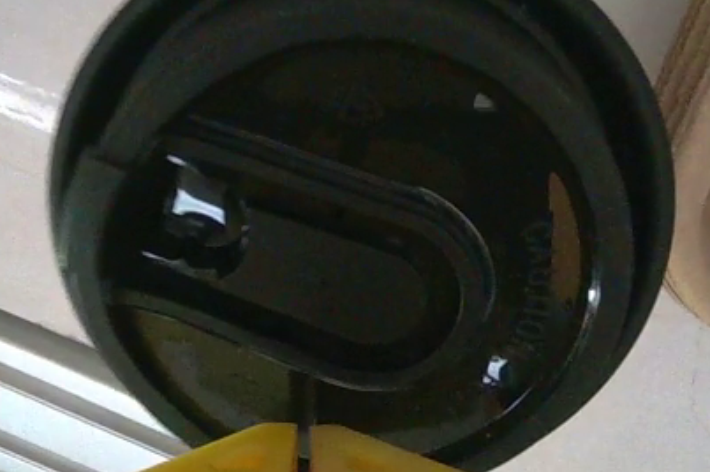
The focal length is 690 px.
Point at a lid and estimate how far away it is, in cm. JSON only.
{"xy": [342, 206], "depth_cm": 8.0}
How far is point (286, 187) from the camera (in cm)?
7.9
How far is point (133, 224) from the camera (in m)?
0.082
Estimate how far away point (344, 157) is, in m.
0.080
